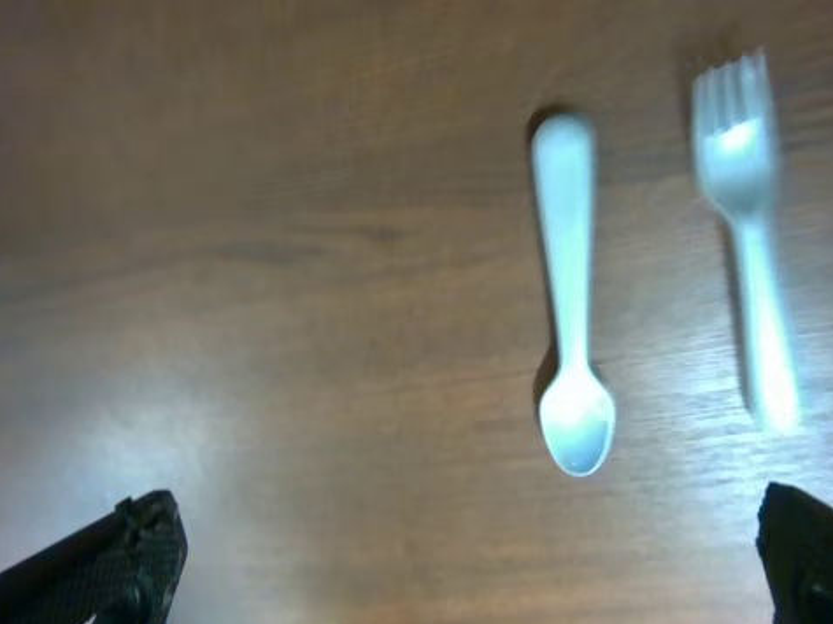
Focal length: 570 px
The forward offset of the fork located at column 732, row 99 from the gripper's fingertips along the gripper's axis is 15 cm.
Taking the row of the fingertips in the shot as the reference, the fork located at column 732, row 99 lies above it.
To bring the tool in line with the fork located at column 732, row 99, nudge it right.
